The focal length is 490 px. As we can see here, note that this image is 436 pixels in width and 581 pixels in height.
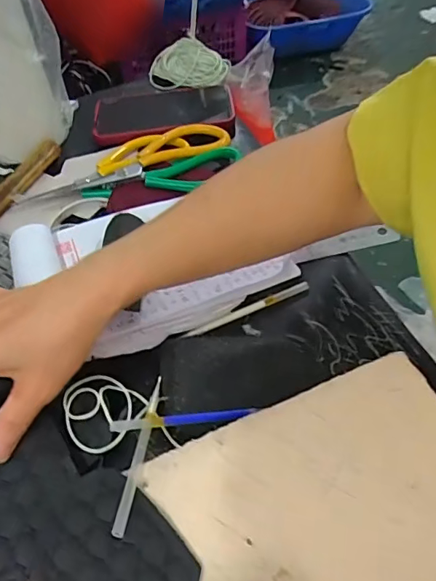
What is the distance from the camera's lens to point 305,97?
6.504 ft

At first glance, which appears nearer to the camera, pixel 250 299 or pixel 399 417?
pixel 399 417

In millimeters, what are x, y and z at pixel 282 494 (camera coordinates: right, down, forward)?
(37, 120, 299)

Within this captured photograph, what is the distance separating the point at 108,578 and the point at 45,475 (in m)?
0.071

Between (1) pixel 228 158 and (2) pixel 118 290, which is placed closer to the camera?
(2) pixel 118 290

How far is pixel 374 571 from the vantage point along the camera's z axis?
0.275 m

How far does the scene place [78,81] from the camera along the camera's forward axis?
1.576m

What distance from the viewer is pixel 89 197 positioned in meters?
0.487

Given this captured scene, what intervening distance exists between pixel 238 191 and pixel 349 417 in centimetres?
16.2

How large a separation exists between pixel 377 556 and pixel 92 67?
5.643 feet

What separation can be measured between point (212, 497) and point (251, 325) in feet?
0.459

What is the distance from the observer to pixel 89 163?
52.6 cm

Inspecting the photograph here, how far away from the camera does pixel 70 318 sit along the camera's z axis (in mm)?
273

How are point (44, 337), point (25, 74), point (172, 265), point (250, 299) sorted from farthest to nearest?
point (25, 74) → point (250, 299) → point (172, 265) → point (44, 337)

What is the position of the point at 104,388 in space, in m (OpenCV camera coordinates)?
(-0.082, 0.070, 0.349)

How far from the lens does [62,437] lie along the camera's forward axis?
31.8 cm

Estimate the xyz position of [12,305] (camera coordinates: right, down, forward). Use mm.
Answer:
(-127, 9, 290)

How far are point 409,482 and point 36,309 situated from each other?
0.786ft

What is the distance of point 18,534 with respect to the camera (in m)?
0.288

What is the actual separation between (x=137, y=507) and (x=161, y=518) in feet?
0.050

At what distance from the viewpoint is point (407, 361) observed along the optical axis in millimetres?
344

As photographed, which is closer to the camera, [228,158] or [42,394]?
[42,394]

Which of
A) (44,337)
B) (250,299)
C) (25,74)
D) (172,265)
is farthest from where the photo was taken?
(25,74)
